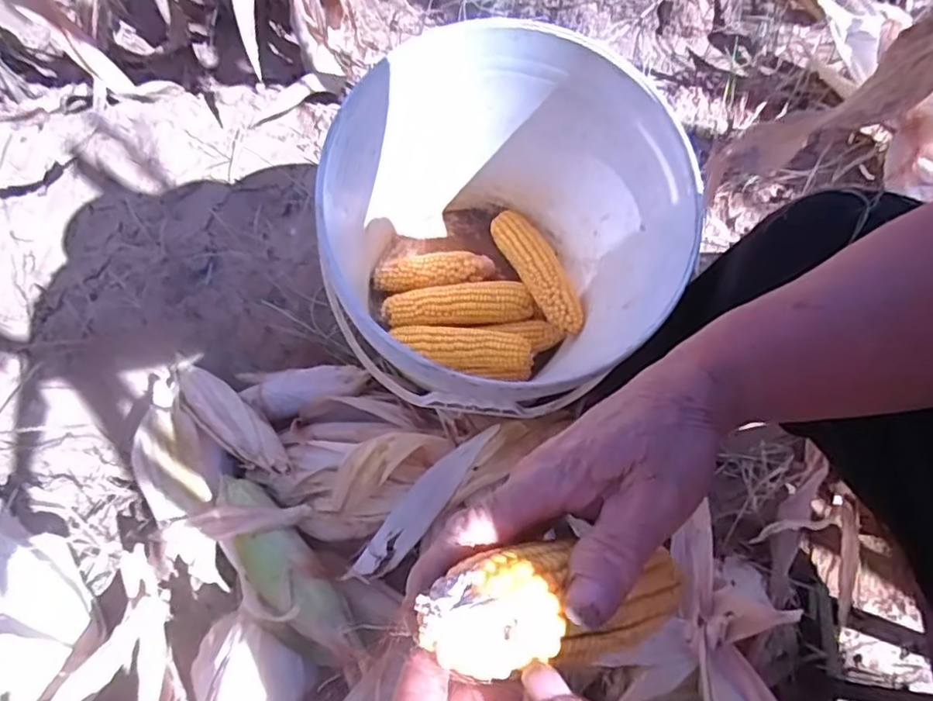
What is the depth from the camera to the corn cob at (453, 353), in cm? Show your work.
Edge pixels: (389, 332), (534, 356)
Real span across the line of sight ≈ 18.3 cm
Span in the image = sqrt((534 - 389)^2 + (356 - 332)^2) = 147 px
Focal length ≈ 620 px
Distance from the camera = focal length * real span / span in the image = 620 * 18.3 / 147 = 77.2 cm
